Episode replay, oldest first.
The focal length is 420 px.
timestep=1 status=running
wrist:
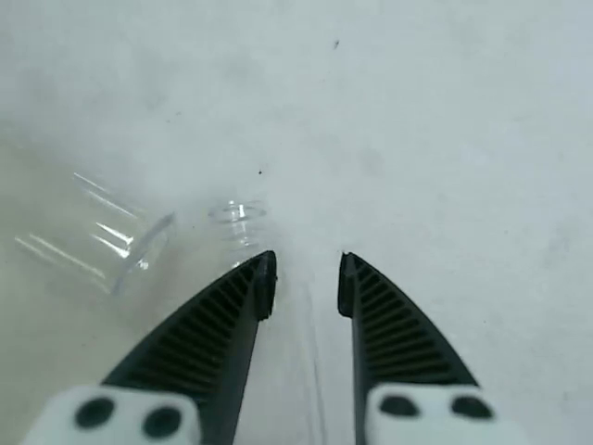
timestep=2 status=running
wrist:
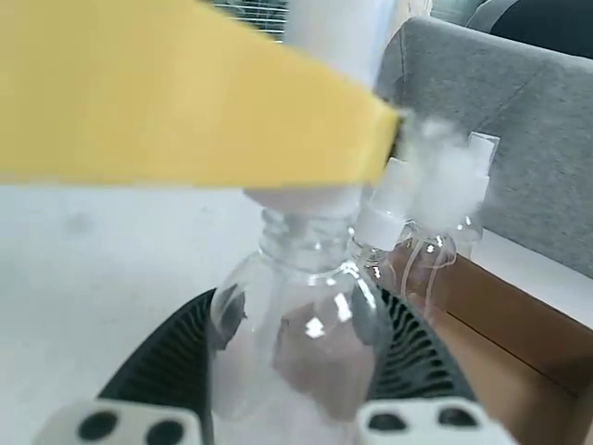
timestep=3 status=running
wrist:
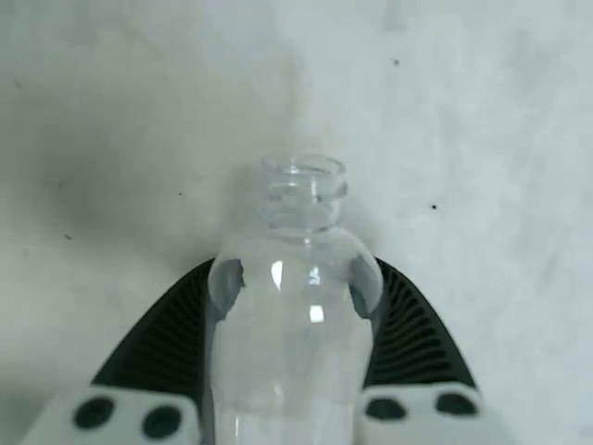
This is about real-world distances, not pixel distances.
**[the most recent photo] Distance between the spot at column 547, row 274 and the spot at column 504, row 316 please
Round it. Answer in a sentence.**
Taking depth into account, the spot at column 547, row 274 and the spot at column 504, row 316 are 2 cm apart.

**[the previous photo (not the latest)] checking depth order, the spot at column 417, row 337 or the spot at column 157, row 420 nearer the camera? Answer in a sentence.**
Measured from the camera, the closer of the spot at column 417, row 337 and the spot at column 157, row 420 is the spot at column 157, row 420.

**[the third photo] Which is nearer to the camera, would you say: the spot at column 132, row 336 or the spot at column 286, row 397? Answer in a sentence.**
Between the spot at column 132, row 336 and the spot at column 286, row 397, the one more in the foreground is the spot at column 132, row 336.

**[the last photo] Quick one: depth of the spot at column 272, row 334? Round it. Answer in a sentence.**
Relative to the camera, the spot at column 272, row 334 sits at a depth of 14 cm.

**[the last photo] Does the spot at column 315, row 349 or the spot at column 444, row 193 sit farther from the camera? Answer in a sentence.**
Measured from the camera, the farther of the spot at column 315, row 349 and the spot at column 444, row 193 is the spot at column 315, row 349.

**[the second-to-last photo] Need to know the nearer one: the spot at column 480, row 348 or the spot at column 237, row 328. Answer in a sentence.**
Of the two, the spot at column 480, row 348 and the spot at column 237, row 328, the one nearest the camera is the spot at column 237, row 328.

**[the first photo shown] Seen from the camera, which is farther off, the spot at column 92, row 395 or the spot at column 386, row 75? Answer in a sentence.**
Of the spot at column 92, row 395 and the spot at column 386, row 75, the one farther from the camera is the spot at column 386, row 75.

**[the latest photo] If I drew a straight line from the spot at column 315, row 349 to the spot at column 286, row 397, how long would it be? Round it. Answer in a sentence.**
Between the spot at column 315, row 349 and the spot at column 286, row 397, the distance is 2 cm.

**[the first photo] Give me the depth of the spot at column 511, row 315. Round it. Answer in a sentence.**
From the lens, the spot at column 511, row 315 is about 17 cm away.

